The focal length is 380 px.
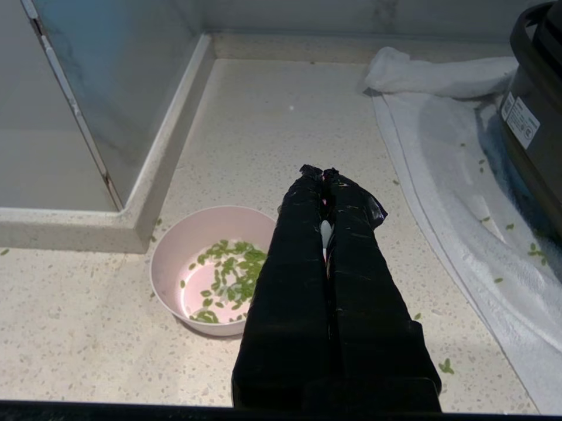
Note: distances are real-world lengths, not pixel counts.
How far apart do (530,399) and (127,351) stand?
1.034 feet

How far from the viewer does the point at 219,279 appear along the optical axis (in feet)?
1.133

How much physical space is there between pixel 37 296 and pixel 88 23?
234mm

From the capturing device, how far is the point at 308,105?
0.549 meters

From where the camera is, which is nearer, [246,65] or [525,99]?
[525,99]

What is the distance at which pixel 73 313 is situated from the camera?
327mm

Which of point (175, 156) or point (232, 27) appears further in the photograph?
point (232, 27)

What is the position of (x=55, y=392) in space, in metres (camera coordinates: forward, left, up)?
(0.284, 0.170, -0.137)

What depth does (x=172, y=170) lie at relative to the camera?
446 millimetres

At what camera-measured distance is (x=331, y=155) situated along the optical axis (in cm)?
47.4

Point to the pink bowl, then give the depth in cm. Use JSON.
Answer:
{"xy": [188, 246], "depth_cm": 35.3}

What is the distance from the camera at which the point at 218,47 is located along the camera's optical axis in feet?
2.088

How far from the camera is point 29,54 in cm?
24.1

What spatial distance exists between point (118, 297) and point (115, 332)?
0.108 feet

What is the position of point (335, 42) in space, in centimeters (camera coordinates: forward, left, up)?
(62.4, -8.8, 27.3)

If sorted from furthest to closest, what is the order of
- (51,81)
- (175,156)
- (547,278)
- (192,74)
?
1. (192,74)
2. (175,156)
3. (547,278)
4. (51,81)

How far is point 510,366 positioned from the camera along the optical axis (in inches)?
11.74

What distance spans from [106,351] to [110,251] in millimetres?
99
